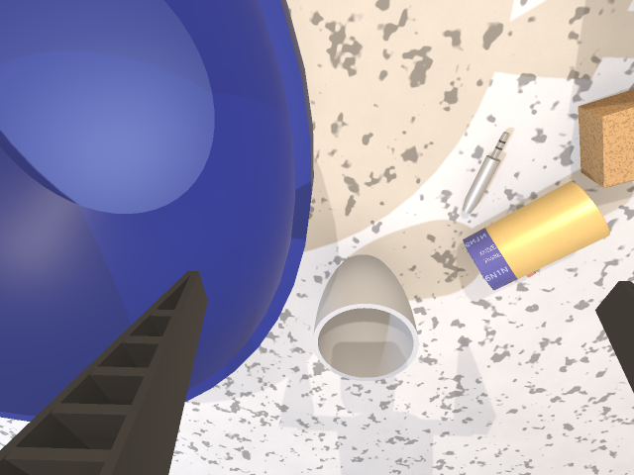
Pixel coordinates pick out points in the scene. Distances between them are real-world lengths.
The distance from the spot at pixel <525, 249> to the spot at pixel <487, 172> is 4.4 centimeters.
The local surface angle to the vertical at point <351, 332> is 9°.
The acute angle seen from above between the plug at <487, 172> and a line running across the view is 75°.
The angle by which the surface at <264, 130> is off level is 53°.
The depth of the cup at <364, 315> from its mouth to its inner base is 5.2 centimeters.
